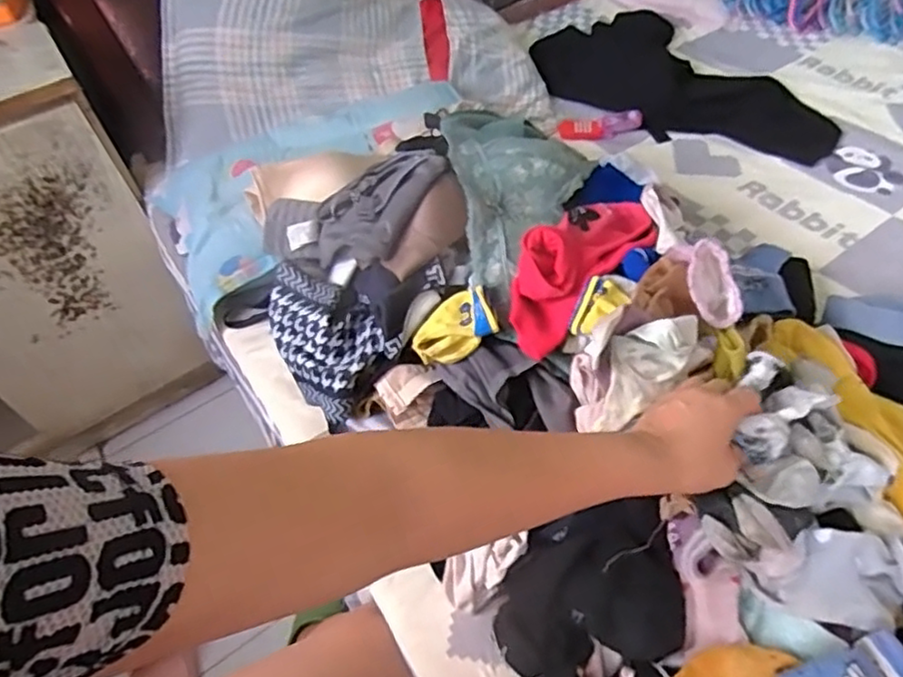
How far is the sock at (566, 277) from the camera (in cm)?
67.2
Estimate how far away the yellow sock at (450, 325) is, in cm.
64.4
